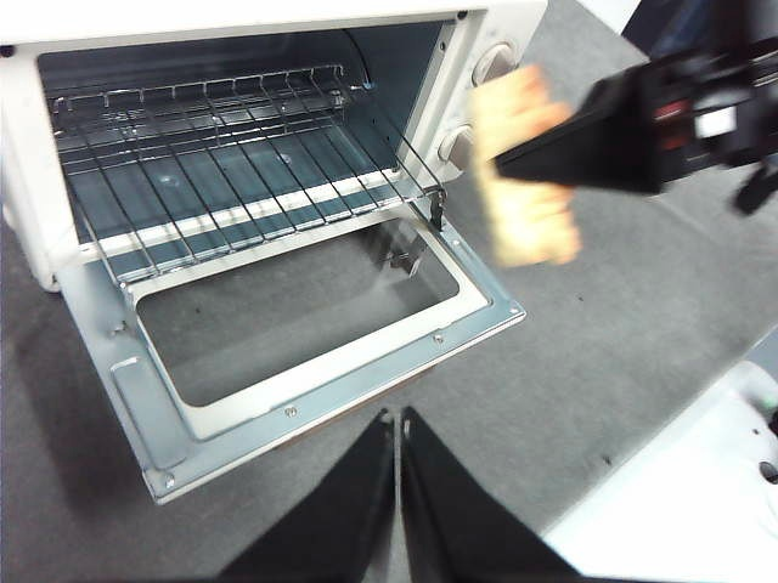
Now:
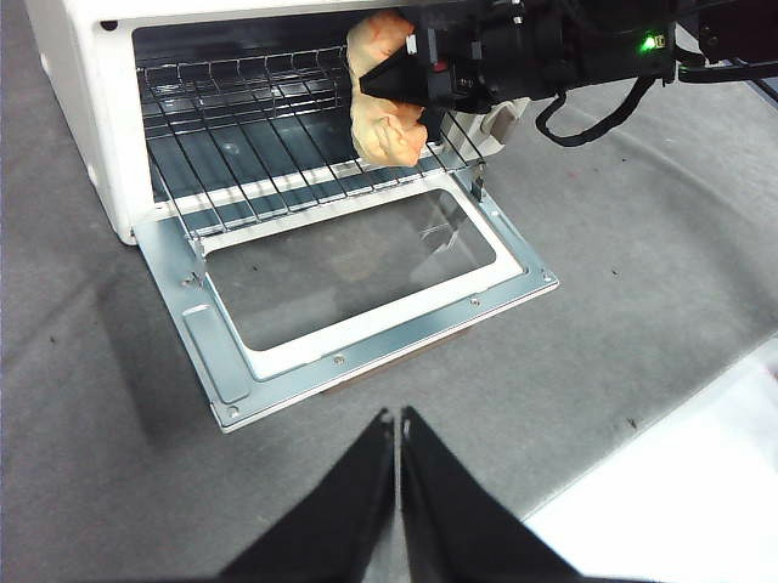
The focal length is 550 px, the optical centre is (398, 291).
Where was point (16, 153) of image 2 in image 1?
out of view
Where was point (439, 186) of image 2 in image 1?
[397, 215]
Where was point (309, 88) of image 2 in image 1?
[253, 115]
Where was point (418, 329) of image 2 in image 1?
[379, 372]
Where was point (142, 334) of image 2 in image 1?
[67, 391]
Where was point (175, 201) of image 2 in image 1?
[101, 241]
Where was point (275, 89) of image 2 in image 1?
[215, 116]
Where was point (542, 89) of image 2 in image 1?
moved
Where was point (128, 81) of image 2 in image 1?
[35, 112]
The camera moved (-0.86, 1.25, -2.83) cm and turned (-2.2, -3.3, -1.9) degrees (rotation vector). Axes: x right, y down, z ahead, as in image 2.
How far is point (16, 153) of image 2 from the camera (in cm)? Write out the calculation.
In image 1: out of view, so can't triangulate
Depth by eye ≈ 43.6 cm
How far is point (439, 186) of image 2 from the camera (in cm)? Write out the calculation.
In image 1: (397, 215)
Lens distortion: small
With the camera's turn undone = (397, 215) rotated by (2.2, 3.3, 1.9) degrees = (432, 194)
Shift in y = 194 − 186 = 8 px, too small to triangulate
Depth by eye ≈ 52.9 cm
